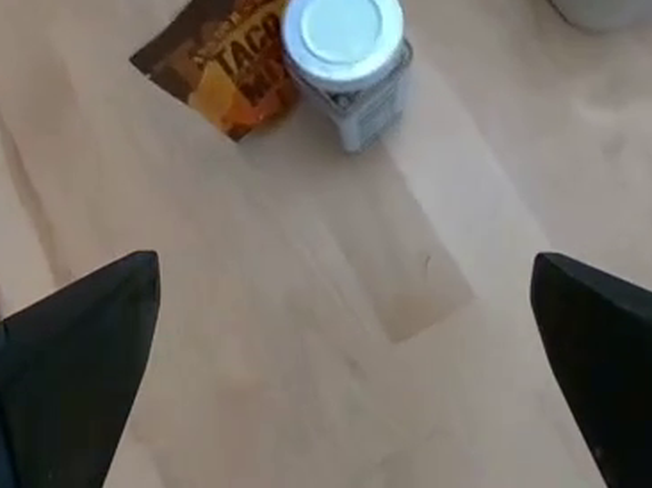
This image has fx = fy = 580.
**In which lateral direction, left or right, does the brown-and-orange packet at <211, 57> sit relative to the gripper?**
left

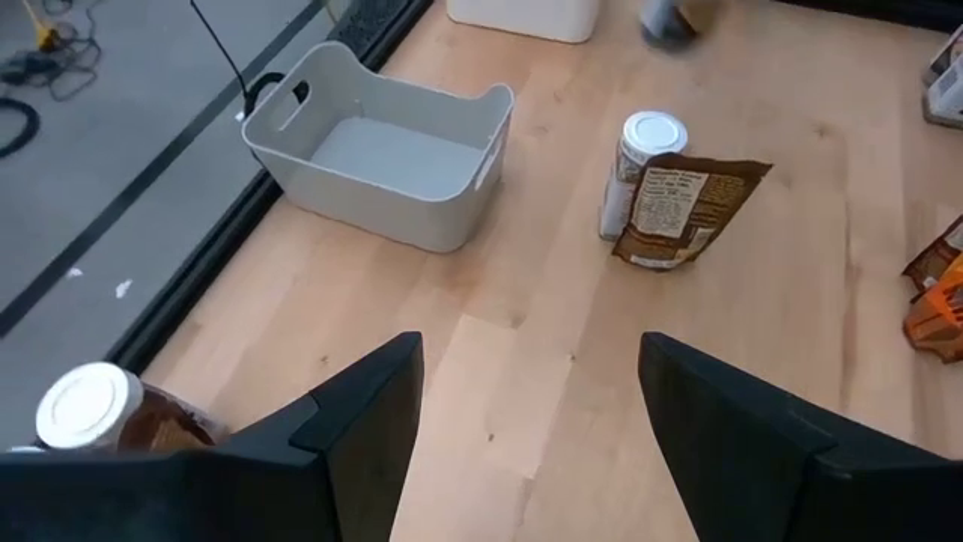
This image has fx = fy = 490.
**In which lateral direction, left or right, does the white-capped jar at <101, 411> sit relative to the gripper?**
left

